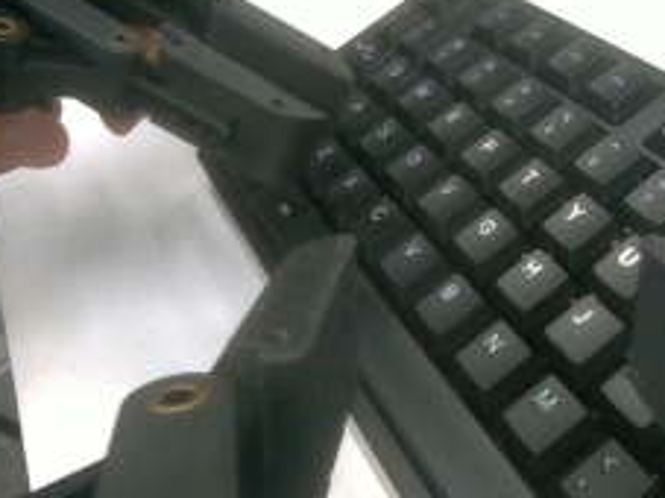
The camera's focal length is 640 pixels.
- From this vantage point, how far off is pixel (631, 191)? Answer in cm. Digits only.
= 15.4
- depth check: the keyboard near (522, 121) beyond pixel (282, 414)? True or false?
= True
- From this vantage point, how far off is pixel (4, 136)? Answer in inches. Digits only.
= 7.6
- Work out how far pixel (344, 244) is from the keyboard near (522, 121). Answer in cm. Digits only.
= 10.3
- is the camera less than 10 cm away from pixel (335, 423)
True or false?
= True
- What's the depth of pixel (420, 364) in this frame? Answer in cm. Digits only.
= 15.3
